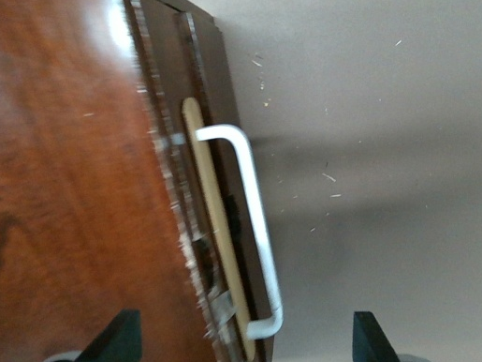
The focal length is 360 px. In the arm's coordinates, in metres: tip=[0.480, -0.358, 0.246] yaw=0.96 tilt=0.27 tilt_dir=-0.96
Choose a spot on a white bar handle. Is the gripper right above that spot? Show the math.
White bar handle: pixel (261, 229)
Going straight down, the gripper lands at: (262, 235)
Offset right in the picture ≈ 0.000 m
Offset up in the picture ≈ 0.005 m
Picture right, in the arm's axes = (cos(yaw), sin(yaw)) = (cos(0.96), sin(0.96)) = (0.574, 0.819)
Picture up, in the arm's axes = (-sin(yaw), cos(yaw)) = (-0.819, 0.574)
Move = offset right * picture right + offset up * picture up = 0.000 * (0.574, 0.819) + 0.005 * (-0.819, 0.574) = (-0.004, 0.003) m
Target = tip + move = (0.480, -0.358) + (-0.004, 0.003) = (0.476, -0.355) m
Distance to move = sqrt((-0.004)^2 + 0.003^2) = 0.005 m
Lined up (within 0.02 m)? 0.005 < 0.02, so yes
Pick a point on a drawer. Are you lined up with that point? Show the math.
Drawer: pixel (208, 242)
Going straight down, the gripper lands at: (262, 235)
Offset right in the picture ≈ -0.030 m
Offset up in the picture ≈ 0.007 m
Picture right, in the arm's axes = (cos(yaw), sin(yaw)) = (cos(0.96), sin(0.96)) = (0.574, 0.819)
Picture up, in the arm's axes = (-sin(yaw), cos(yaw)) = (-0.819, 0.574)
Move = offset right * picture right + offset up * picture up = -0.030 * (0.574, 0.819) + 0.007 * (-0.819, 0.574) = (-0.023, -0.021) m
Target = tip + move = (0.480, -0.358) + (-0.023, -0.021) = (0.457, -0.379) m
Distance to move = sqrt((-0.023)^2 + (-0.021)^2) = 0.031 m
Lined up (within 0.02 m)? 0.031 >= 0.02, so no
